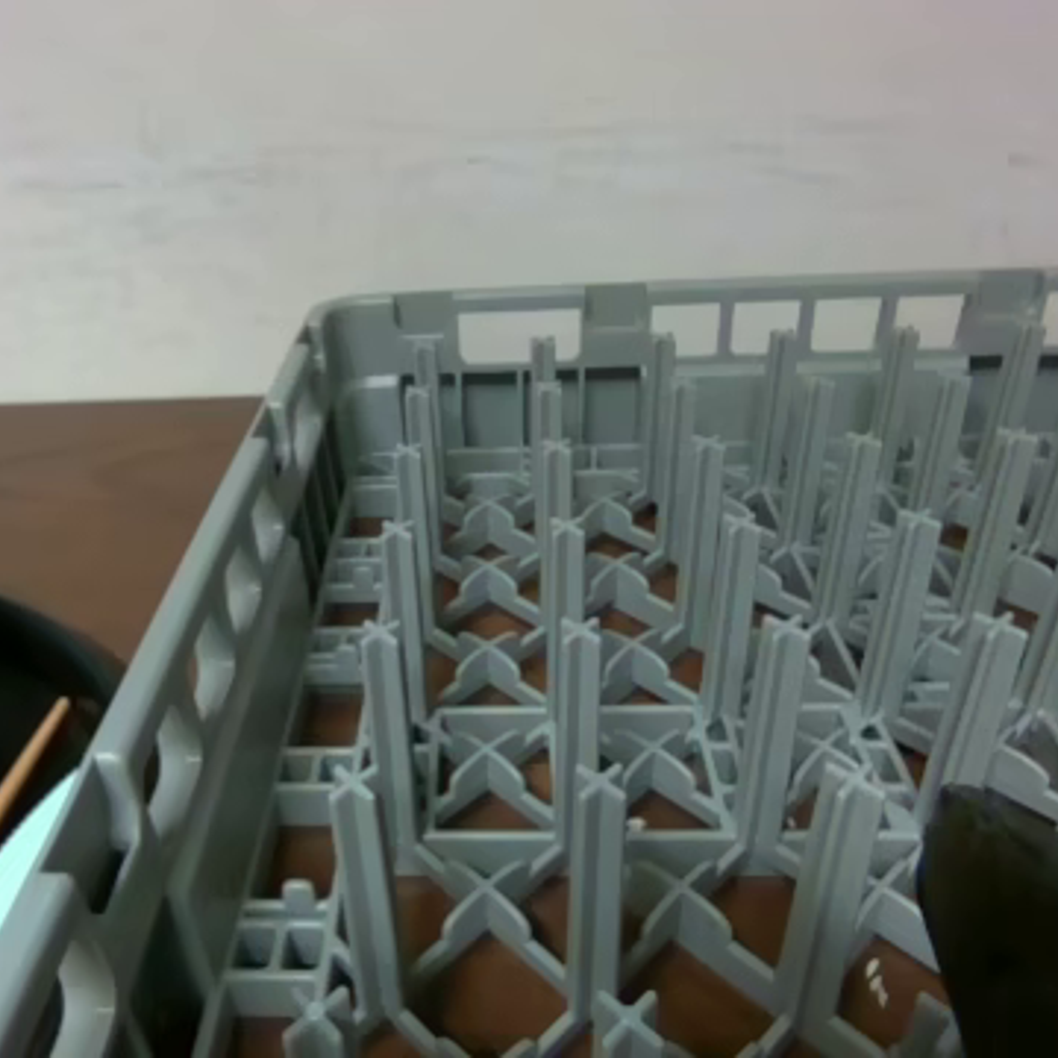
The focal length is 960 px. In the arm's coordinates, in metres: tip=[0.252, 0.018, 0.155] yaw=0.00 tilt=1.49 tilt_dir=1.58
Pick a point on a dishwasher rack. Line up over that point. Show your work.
Dishwasher rack: pixel (474, 327)
Where the gripper would land: below the picture
Gap right in the picture ≈ 0.010 m
Gap up in the picture ≈ 0.415 m
Picture right, in the arm's axes = (cos(yaw), sin(yaw)) = (cos(0.00), sin(0.00)) = (1.000, 0.000)
Picture up, in the arm's axes = (-sin(yaw), cos(yaw)) = (0.000, 1.000)
Move = gap right × picture right + gap up × picture up = 0.010 × (1.000, 0.000) + 0.415 × (0.000, 1.000) = (0.010, 0.415) m
New position = tip + move = (0.252, 0.018) + (0.010, 0.415) = (0.262, 0.433) m
Length of the move = √(0.010² + 0.415²) = 0.415 m
Lined up before moving (within 0.02 m)? 0.415 ≥ 0.02, so no
